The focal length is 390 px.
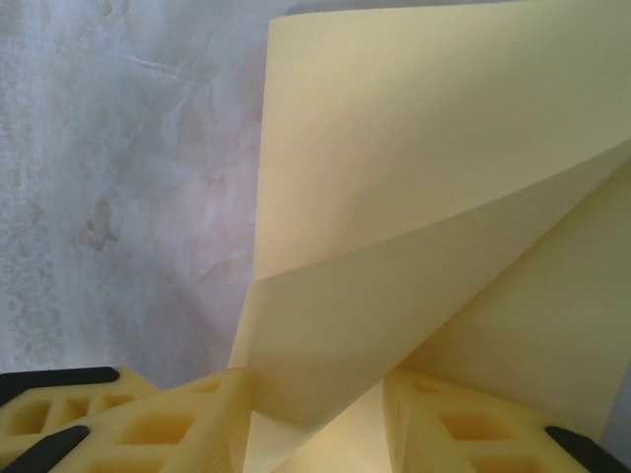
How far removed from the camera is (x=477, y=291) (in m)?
0.077

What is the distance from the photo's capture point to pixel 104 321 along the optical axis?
0.227 m

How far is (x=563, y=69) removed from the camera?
64 millimetres

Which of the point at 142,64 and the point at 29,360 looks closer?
the point at 142,64

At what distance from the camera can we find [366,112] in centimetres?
9.0

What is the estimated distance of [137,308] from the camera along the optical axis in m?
0.192

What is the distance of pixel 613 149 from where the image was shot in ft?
0.202

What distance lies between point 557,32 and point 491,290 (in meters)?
0.047

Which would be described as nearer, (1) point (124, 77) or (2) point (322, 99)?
(2) point (322, 99)

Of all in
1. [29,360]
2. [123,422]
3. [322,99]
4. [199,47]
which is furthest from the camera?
[29,360]

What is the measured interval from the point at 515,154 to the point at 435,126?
0.017 m

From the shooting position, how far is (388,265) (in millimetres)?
84

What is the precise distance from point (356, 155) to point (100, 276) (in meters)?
0.193

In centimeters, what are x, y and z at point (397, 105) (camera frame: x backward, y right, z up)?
(-8.4, 1.8, 2.9)

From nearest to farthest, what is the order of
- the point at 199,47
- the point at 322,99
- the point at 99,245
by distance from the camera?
1. the point at 322,99
2. the point at 199,47
3. the point at 99,245

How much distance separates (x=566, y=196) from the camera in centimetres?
6.6

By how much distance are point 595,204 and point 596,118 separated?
0.046ft

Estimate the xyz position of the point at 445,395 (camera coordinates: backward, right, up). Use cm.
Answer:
(-7.4, 2.5, -3.0)

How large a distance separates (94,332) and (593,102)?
268 mm

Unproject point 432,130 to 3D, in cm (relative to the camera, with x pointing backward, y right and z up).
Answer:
(-8.0, 2.4, 2.3)

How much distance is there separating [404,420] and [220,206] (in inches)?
3.71

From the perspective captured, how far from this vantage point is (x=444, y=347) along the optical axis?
83 mm

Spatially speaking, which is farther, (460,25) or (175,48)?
(175,48)
